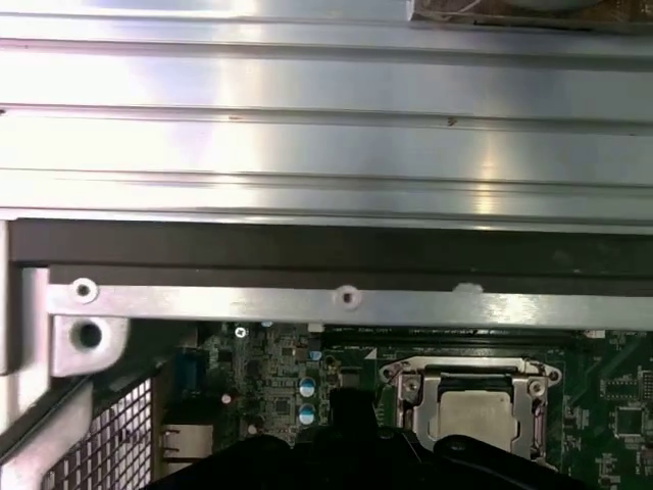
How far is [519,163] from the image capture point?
25.3 cm

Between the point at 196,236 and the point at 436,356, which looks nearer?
the point at 196,236

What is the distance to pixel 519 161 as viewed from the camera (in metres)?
0.25

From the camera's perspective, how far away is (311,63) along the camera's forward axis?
24.7 centimetres

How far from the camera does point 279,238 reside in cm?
7.6

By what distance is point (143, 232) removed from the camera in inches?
2.97

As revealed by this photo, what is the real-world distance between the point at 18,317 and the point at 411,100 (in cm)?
23.1

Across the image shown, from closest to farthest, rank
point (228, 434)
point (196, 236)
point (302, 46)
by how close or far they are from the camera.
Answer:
point (196, 236) → point (228, 434) → point (302, 46)

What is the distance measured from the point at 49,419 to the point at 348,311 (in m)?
0.07

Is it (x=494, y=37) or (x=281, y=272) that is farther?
(x=494, y=37)

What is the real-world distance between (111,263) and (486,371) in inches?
8.16

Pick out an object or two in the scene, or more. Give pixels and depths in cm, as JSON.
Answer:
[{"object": "cover", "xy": [433, 384], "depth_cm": 22.0}]

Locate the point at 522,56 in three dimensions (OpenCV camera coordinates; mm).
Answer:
(124, -120, 249)

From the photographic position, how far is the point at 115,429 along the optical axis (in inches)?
6.14

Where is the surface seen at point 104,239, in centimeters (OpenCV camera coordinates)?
(-4.1, -0.2, 7.5)

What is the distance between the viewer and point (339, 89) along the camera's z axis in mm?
248

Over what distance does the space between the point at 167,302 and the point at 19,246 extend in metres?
0.03

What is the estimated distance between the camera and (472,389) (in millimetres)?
220
